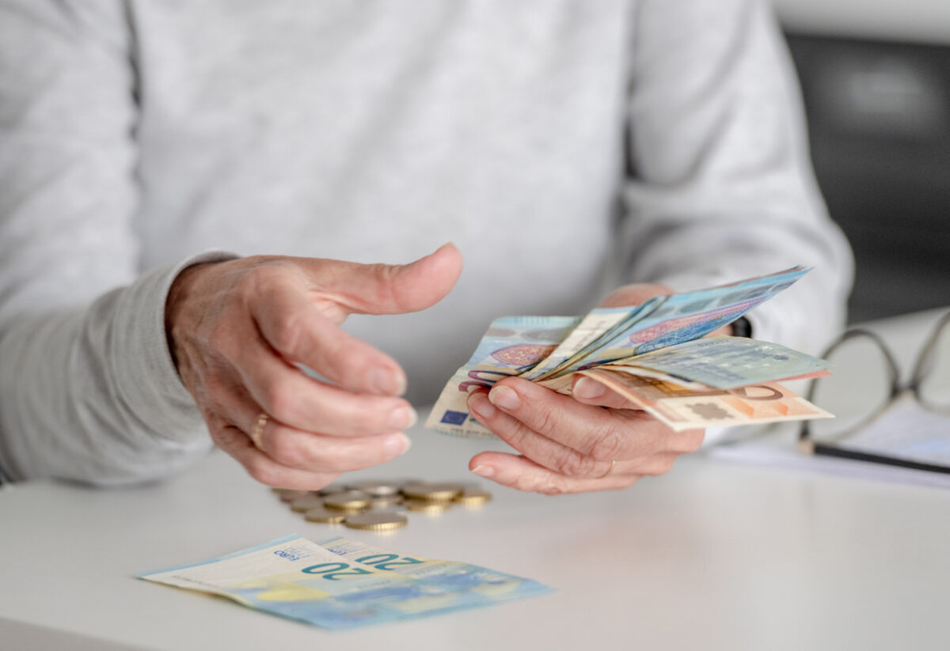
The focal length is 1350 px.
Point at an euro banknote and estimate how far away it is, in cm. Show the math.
Position in the image: (345, 583)
Edges: (142, 574), (547, 592)
Apparent size = sqrt((547 - 142)**2 + (592 - 574)**2) = 405 px
Physical size ~ 13.0 cm
Distance = focal length * physical size / apparent size = 1350 * 13.0 / 405 = 43.3 cm
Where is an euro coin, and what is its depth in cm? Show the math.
Position in the image: (376, 520)
Edges: (343, 521), (408, 520)
Apparent size = sqrt((408 - 343)**2 + (521 - 520)**2) = 65 px
Physical size ~ 2.4 cm
Distance = focal length * physical size / apparent size = 1350 * 2.4 / 65 = 49.8 cm
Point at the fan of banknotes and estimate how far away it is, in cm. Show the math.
Position in the image: (647, 361)
Edges: (448, 380), (825, 361)
Apparent size = sqrt((825 - 448)**2 + (380 - 361)**2) = 377 px
Physical size ~ 12.9 cm
Distance = focal length * physical size / apparent size = 1350 * 12.9 / 377 = 46.2 cm
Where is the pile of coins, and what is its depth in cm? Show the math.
Position in the image: (380, 502)
Edges: (281, 500), (490, 494)
Apparent size = sqrt((490 - 281)**2 + (500 - 494)**2) = 209 px
Physical size ~ 8.1 cm
Distance = focal length * physical size / apparent size = 1350 * 8.1 / 209 = 52.3 cm
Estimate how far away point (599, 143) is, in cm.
77.7
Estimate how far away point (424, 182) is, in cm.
73.8
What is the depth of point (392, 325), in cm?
73.2
